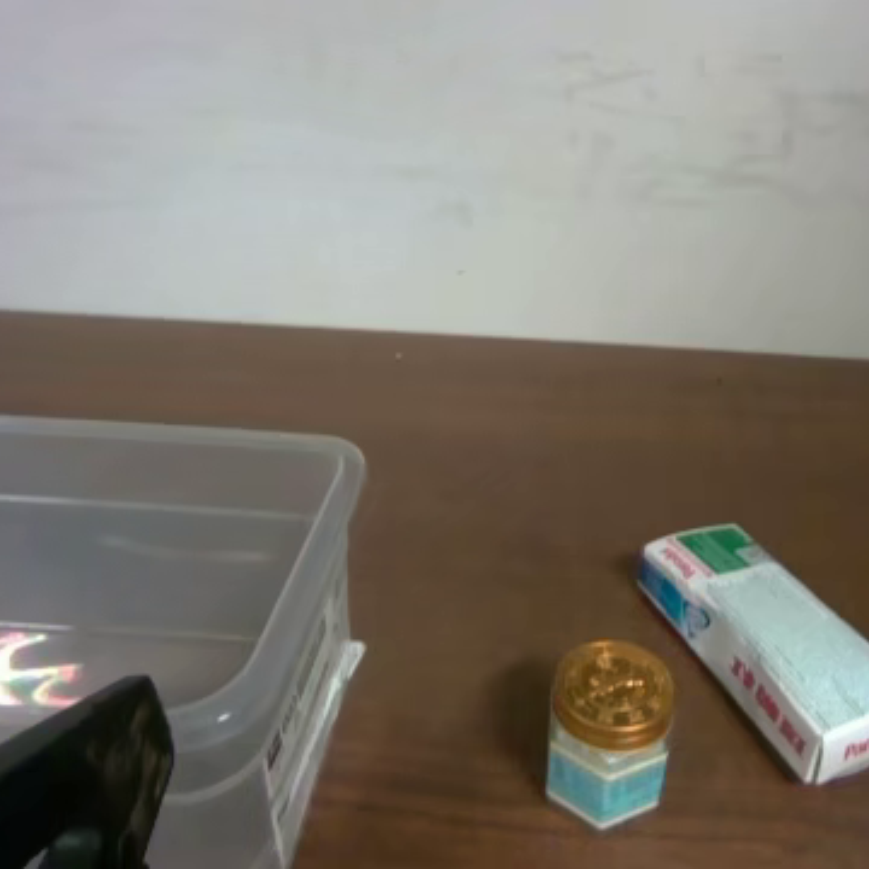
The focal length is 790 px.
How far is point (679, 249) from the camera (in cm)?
58.5
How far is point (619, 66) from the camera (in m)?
0.52
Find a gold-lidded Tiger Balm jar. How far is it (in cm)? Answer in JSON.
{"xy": [611, 691], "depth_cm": 25.0}
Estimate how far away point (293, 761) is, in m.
0.24
